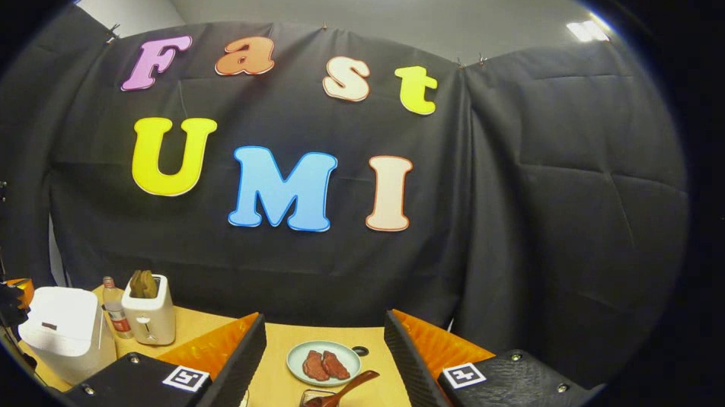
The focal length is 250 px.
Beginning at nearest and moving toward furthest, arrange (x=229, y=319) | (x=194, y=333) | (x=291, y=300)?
(x=194, y=333) → (x=229, y=319) → (x=291, y=300)

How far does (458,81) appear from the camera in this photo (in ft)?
3.337

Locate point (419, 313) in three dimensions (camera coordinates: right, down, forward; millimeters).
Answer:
(254, 505, 909)

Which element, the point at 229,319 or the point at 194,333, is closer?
the point at 194,333

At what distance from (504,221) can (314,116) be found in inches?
32.40

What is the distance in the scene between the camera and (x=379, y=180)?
877mm

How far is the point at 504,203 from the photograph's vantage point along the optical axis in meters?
0.846

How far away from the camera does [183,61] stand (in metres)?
0.640

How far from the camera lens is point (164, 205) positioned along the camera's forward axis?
0.647m

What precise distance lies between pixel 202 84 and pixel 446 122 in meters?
1.003

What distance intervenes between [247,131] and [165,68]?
548 millimetres

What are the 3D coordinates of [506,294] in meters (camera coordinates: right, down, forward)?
(0.536, 0.357, 0.721)

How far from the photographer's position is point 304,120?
2.608 feet

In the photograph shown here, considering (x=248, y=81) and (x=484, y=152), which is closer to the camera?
(x=248, y=81)

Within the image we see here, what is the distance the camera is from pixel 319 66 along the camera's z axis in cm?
81.5

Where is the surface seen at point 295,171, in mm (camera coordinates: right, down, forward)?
(-219, -122, 792)

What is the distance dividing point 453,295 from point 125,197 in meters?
1.370

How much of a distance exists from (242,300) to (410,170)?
831mm

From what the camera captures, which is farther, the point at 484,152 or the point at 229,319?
the point at 484,152

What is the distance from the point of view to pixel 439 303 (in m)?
0.912

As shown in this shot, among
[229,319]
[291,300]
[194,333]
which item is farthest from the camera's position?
[291,300]

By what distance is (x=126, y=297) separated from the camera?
0.355 meters

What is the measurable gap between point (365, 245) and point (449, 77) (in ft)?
3.222
